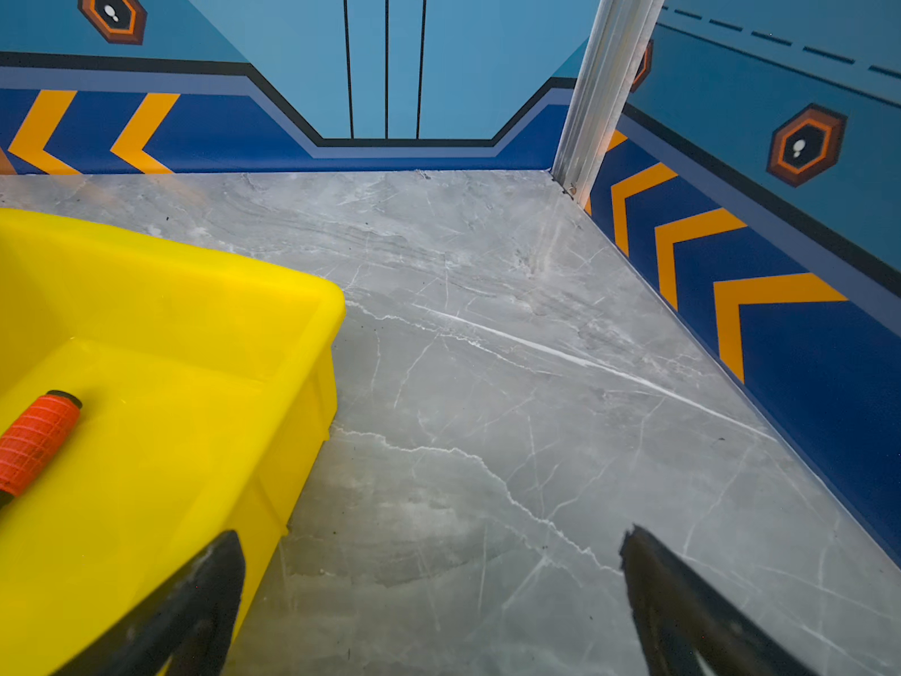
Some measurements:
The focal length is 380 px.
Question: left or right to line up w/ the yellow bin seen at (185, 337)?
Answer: From what I can see, left.

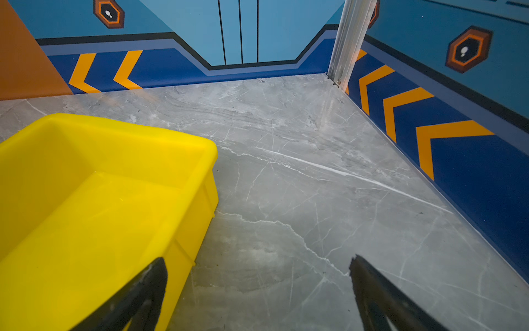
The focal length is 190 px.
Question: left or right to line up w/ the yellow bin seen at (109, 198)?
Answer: From what I can see, left.

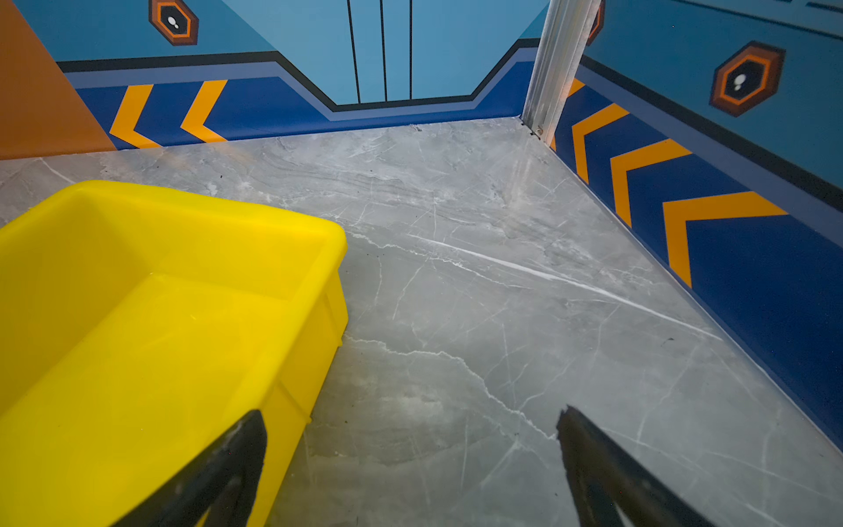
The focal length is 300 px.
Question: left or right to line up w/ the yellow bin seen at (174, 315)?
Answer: From what I can see, left.

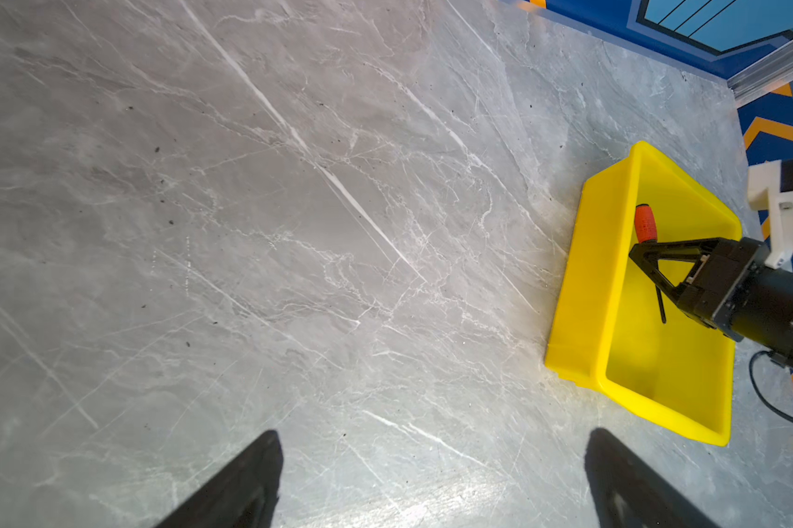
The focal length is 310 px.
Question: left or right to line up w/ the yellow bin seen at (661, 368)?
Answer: From what I can see, right.

